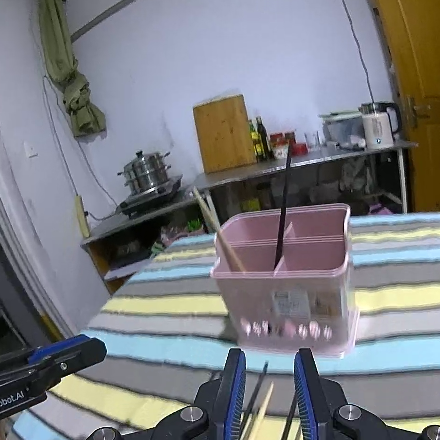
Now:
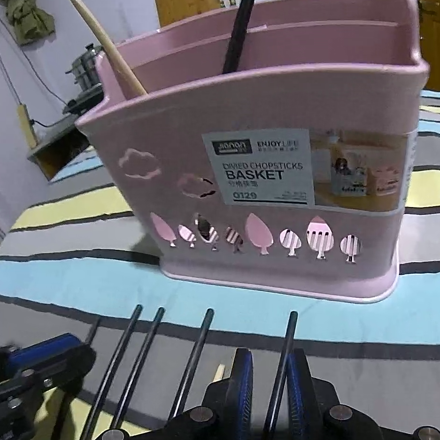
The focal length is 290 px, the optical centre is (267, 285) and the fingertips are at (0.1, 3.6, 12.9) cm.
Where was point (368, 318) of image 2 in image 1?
[337, 363]
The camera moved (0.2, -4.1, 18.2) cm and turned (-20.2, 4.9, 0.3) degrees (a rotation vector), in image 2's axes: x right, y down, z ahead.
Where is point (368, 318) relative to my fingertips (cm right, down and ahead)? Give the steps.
In image 1: (337, 363)
Lens distortion: too large to triangulate
Depth by eye ≈ 13.3 cm
Right of the camera ≈ 4.9 cm
Down from the camera ≈ 1.6 cm
From the fingertips = (right, down, depth) - fingertips = (4.9, 1.6, 13.3) - (0.1, 3.6, 12.9) = (4.8, -2.0, 0.4) cm
Between the fingers? no
